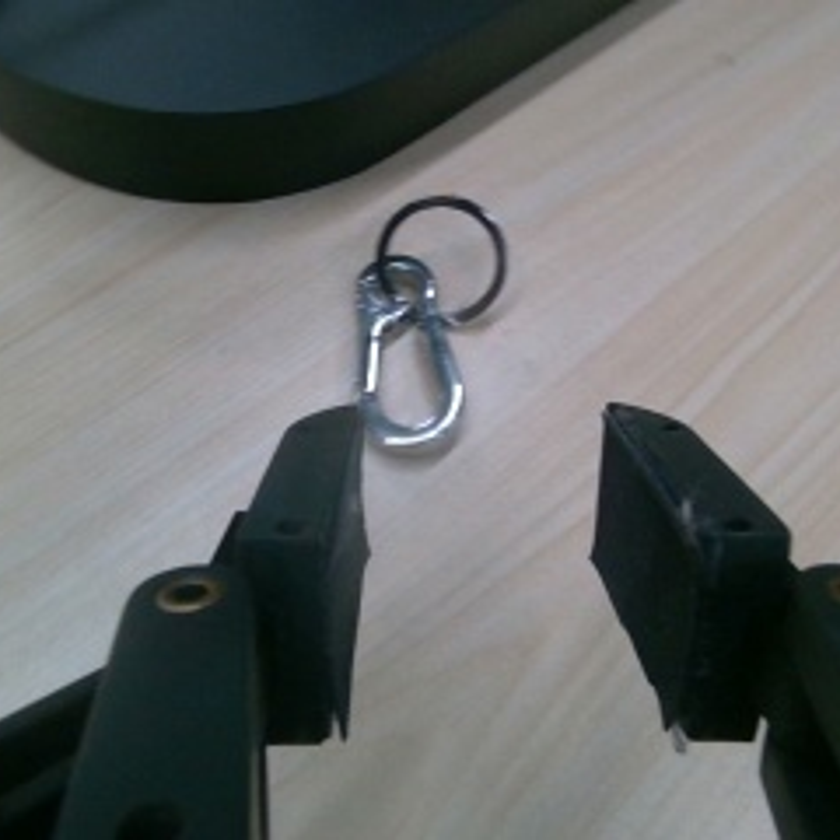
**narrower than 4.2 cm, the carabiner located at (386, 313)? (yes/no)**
yes

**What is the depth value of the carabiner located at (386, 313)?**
17.6 cm

